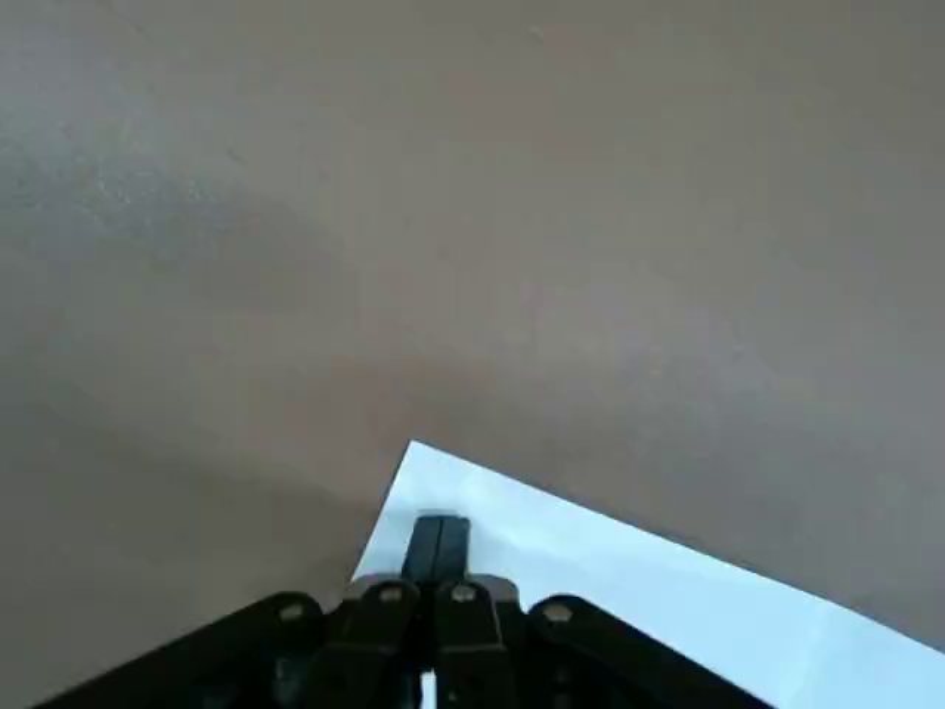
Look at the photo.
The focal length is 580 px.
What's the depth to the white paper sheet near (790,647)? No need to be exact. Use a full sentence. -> The range from the camera to the white paper sheet near (790,647) is 177 millimeters.
